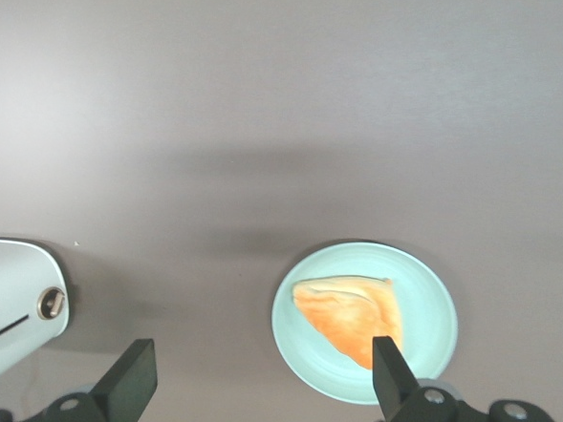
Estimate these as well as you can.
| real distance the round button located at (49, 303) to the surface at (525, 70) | 57.8 cm |
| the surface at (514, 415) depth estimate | 8.5 cm |
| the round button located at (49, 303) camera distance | 44.9 cm |
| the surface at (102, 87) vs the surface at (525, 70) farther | The surface at (102, 87) |
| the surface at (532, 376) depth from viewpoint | 40.7 cm |
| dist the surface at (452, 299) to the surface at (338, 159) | 20.1 cm |
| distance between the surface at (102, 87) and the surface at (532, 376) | 59.1 cm |
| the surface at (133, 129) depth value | 42.8 cm |
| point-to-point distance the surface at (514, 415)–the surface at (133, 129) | 43.5 cm |
